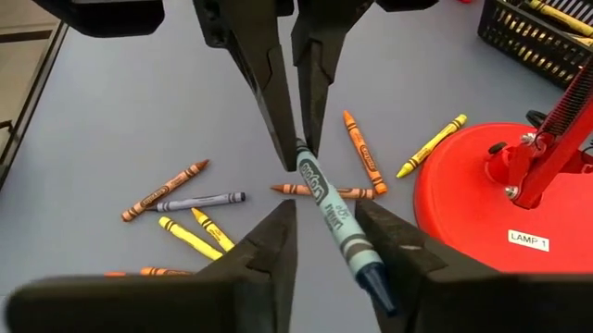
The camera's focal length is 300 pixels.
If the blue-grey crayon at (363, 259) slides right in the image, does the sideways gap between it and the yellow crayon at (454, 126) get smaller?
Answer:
Yes
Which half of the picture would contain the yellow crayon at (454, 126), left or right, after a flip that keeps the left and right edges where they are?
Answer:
Right
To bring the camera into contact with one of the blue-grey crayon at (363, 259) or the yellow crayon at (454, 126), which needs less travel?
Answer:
The blue-grey crayon
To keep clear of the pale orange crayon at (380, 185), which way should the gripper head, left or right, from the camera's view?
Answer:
Left
